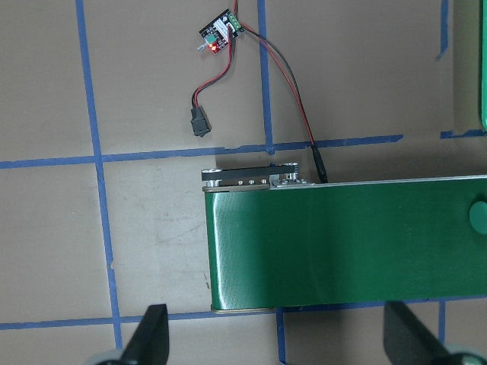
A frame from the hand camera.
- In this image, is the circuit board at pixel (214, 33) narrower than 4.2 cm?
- Yes
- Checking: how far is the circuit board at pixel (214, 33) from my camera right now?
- That's 46.6 cm.
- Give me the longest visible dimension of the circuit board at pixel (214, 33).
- My estimate is 5.2 cm.
